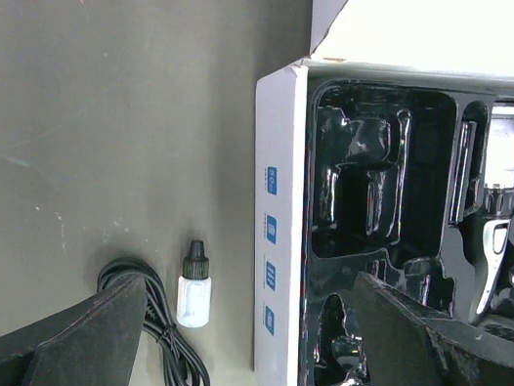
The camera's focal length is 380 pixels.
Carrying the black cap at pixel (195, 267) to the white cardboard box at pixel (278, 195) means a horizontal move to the right in the frame.
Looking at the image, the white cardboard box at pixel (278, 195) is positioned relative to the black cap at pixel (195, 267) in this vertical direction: up.
